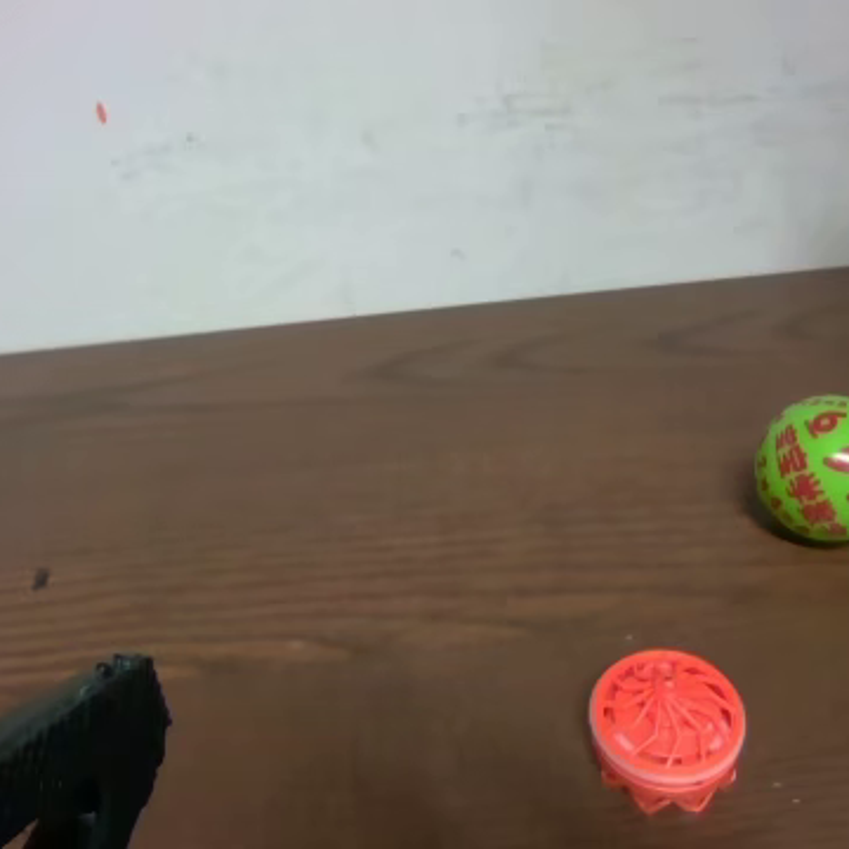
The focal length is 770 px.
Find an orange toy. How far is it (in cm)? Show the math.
Location: (666, 706)
Opposite edges: (593, 731), (744, 731)
Size in pixels = 744 - 593 = 151 px
True size ~ 5.0 cm
Distance from the camera = focal length * true size / size in pixels = 770 * 5.0 / 151 = 25.5 cm
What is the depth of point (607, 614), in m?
0.33
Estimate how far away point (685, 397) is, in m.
0.47
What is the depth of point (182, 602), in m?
0.35
